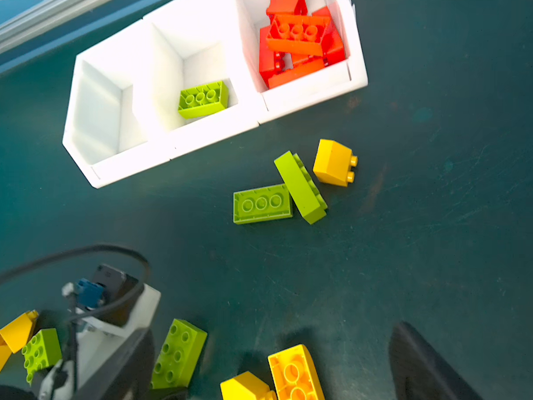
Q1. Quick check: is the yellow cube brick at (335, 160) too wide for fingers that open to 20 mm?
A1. yes

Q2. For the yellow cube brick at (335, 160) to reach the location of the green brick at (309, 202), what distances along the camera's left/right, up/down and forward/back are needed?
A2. 27 mm to the left, 38 mm down, 9 mm back

